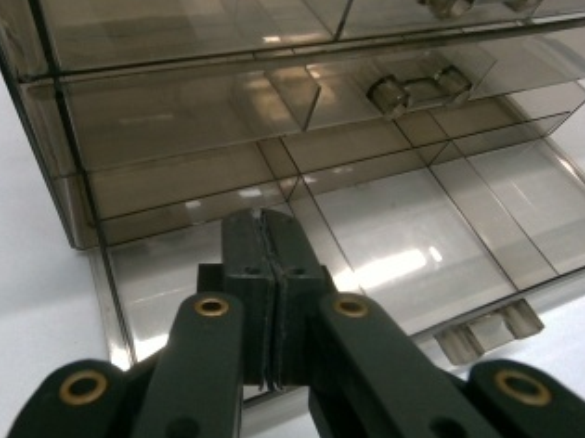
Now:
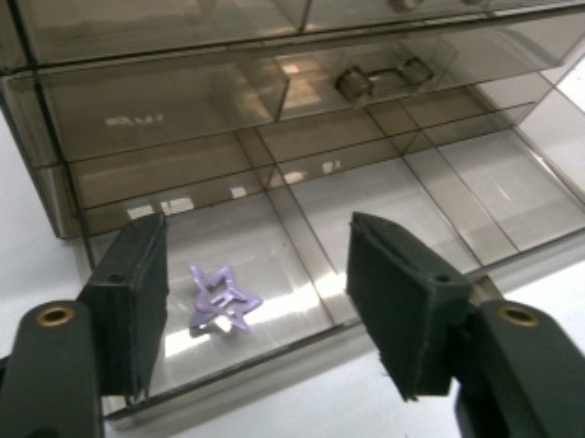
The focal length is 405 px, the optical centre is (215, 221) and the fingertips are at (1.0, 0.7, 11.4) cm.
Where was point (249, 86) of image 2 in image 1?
[278, 96]
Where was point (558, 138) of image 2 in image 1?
out of view
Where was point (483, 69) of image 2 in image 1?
[519, 78]
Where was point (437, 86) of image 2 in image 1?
[471, 95]
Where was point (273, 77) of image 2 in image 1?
[304, 86]
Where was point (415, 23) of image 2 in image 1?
[451, 30]
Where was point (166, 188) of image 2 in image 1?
[186, 199]
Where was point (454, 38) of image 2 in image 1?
[490, 46]
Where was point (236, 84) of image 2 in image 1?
[265, 94]
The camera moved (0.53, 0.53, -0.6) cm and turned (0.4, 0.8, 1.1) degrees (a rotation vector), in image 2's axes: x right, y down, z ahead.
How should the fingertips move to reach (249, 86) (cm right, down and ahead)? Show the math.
In image 1: (278, 96)
Lens distortion: small
Corrected for the turn = (278, 96) rotated by (-0.4, -0.8, -1.1) degrees = (270, 98)
Parallax in x = 270 - 249 = 21 px
Pixels from centre = 270 - 215 = 55 px
Depth = (focal length * move right - pixels from centre * move ahead) / parallax = (405 * 0.53 - 55 * (-0.6)) / 21 = (214.65 - (-33)) / 21 = 247.65 / 21 = 11.8 cm
Right of the camera = (x - centre x) * depth / focal length = (249 - 215) * 11.8 / 405 = 1.0 cm
Down from the camera = (y - centre y) * depth / focal length = (86 - 221) * 11.8 / 405 = -3.9 cm
Offset = (right, down, depth) - fingertips = (1.0, -3.9, 11.8) - (1.0, 0.7, 11.4) = (0.0, -4.6, 0.4) cm
Between the fingers? no
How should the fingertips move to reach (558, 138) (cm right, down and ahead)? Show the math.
In image 1: out of view, so can't triangulate
Depth ~ 21.6 cm
Right of the camera ~ 18.5 cm
Down from the camera ~ -4.5 cm
Offset = (right, down, depth) - fingertips = (18.5, -4.5, 21.6) - (1.0, 0.7, 11.4) = (17.5, -5.2, 10.2) cm
Between the fingers? no
